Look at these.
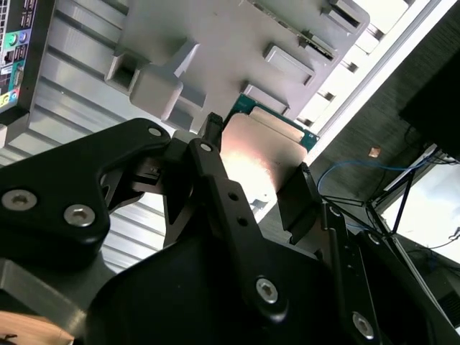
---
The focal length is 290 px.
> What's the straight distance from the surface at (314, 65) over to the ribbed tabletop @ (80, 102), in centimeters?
Roughly 28.1 centimeters in a straight line.
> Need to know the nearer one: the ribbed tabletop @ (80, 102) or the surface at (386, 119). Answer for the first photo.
The ribbed tabletop @ (80, 102) is in front.
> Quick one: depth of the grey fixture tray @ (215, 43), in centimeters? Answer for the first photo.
About 30.3 centimeters from the camera.
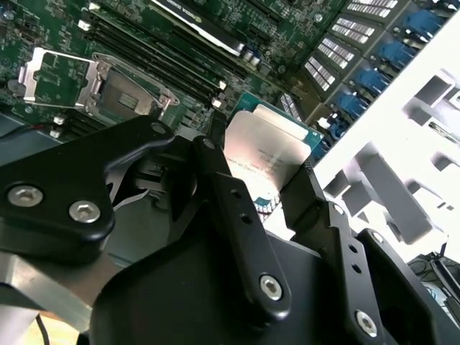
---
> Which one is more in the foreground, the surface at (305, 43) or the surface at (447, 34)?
That's the surface at (447, 34).
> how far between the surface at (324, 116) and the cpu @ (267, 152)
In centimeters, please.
Around 9.7 centimeters.
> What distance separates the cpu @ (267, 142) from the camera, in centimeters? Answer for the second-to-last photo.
14.5 centimeters.
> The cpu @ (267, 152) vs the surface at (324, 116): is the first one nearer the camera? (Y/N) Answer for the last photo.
Y
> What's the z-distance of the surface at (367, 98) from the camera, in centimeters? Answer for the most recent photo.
It's about 19.6 centimeters away.
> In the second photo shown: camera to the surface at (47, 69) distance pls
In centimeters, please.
Approximately 30.9 centimeters.
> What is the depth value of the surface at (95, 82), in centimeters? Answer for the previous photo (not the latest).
It's roughly 33.4 centimeters from the lens.
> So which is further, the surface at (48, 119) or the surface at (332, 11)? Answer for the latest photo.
I think the surface at (48, 119).
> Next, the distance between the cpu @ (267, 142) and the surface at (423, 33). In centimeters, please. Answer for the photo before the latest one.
I'd say 27.8 centimeters.
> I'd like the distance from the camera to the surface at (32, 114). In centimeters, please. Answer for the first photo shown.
35.7 centimeters from the camera.
